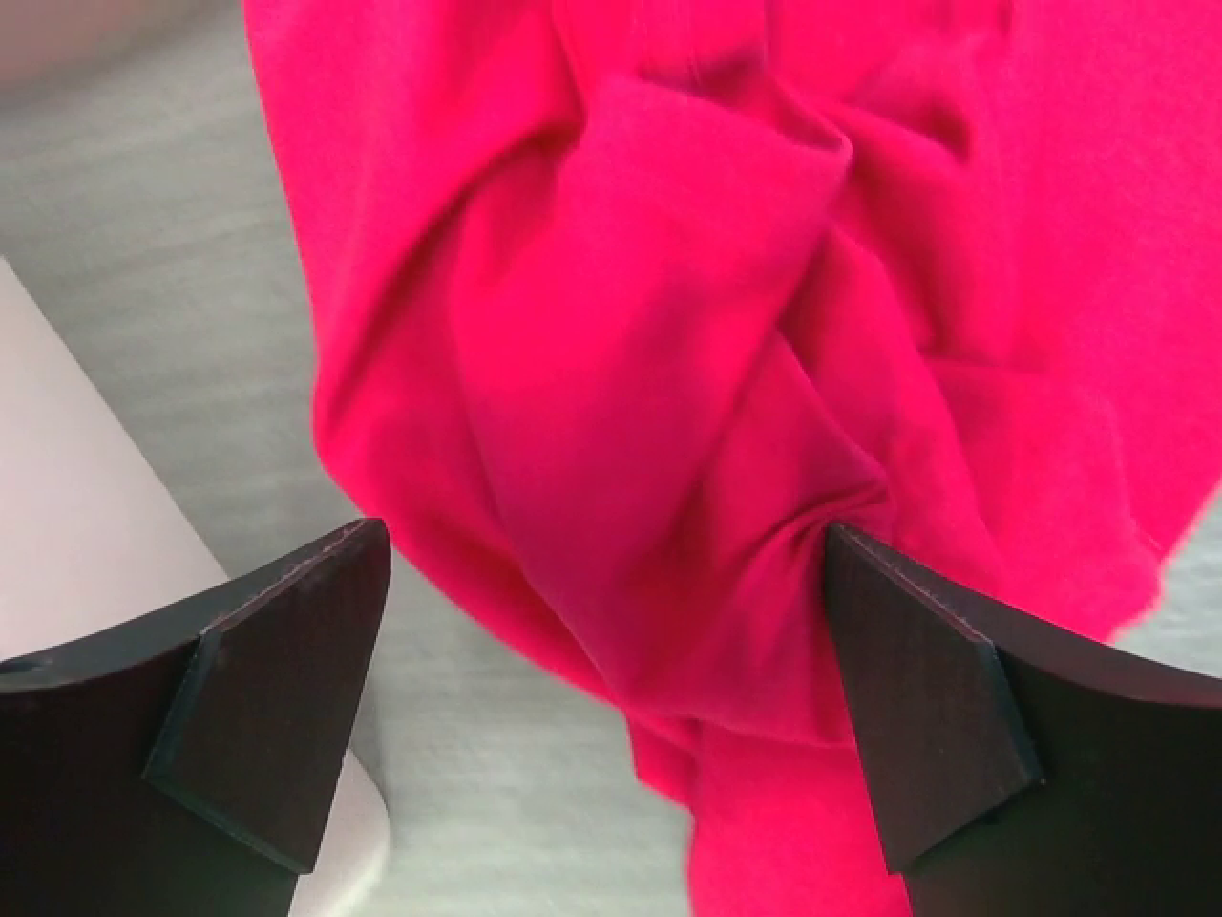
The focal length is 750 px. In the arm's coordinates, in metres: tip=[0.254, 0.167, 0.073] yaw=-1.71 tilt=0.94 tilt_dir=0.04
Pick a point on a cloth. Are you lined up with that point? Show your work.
Cloth: pixel (690, 285)
Where the gripper would land if it went straight down: (599, 547)
Error right in the picture ≈ 0.019 m
Error up in the picture ≈ 0.049 m
Picture right, in the arm's axes = (cos(yaw), sin(yaw)) = (cos(-1.71), sin(-1.71)) = (-0.139, -0.990)
Picture up, in the arm's axes = (-sin(yaw), cos(yaw)) = (0.990, -0.139)
Move = error right * picture right + error up * picture up = 0.019 * (-0.139, -0.990) + 0.049 * (0.990, -0.139) = (0.046, -0.026) m
Goal = tip + move = (0.254, 0.167) + (0.046, -0.026) = (0.300, 0.141) m
Distance to move = sqrt(0.046^2 + (-0.026)^2) = 0.053 m
Lined up (within 0.02 m)? 0.053 >= 0.02, so no
